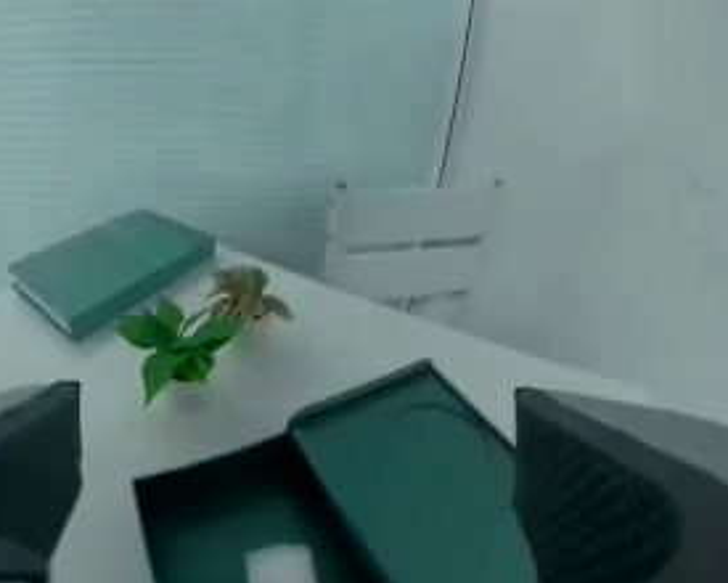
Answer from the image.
The point at (541, 213) to the point at (178, 255), how far, in mm?
It's about 673 millimetres.

I need to know if the point at (25, 38) is closer than 250 millimetres to the camera. True or false?
False.

So how far away from us is the point at (138, 54) in this picture, in mm?
It's 491 millimetres away.

Depth reading at the point at (626, 237), in mm?
Estimated at 652 millimetres.

I'd like to know which is nearer the camera: the point at (541, 213) or the point at (567, 385).
The point at (567, 385) is closest.

